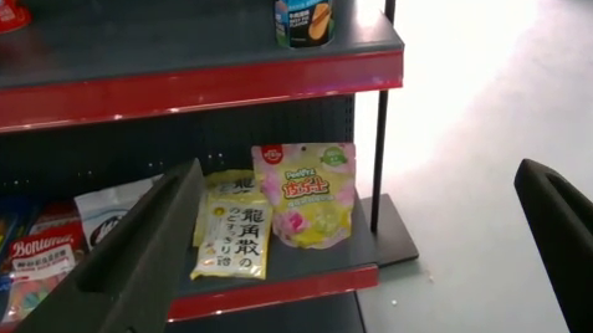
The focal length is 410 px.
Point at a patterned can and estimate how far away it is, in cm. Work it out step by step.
Pixel: (306, 0)
Endpoints: (275, 5), (331, 5)
Apparent size = 331 − 275 = 56 px
Real size ≈ 5.6 cm
Depth = focal length × real size / apparent size = 410 × 5.6 / 56 = 41.0 cm
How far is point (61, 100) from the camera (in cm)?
40.0
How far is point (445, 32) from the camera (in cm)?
252.8
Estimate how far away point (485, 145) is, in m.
1.850
